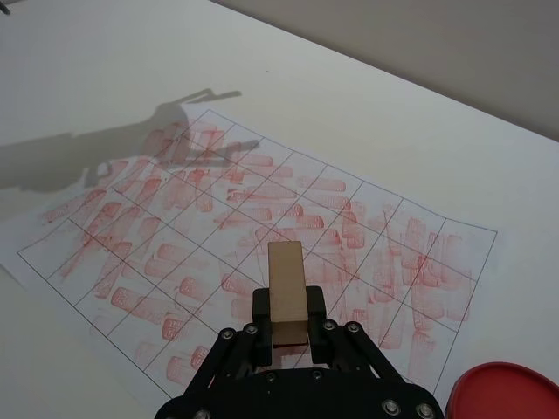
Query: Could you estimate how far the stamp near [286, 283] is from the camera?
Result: Approx. 16.3 cm.
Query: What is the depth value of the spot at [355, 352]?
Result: Approx. 13.3 cm.
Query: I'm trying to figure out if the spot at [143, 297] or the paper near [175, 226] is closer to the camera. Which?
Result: The spot at [143, 297].
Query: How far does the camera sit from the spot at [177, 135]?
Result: Approx. 28.4 cm.
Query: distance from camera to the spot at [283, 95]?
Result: Approx. 30.7 cm.
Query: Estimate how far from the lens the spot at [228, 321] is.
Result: Approx. 18.8 cm.
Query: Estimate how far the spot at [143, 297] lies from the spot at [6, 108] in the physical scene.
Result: Approx. 25.8 cm.
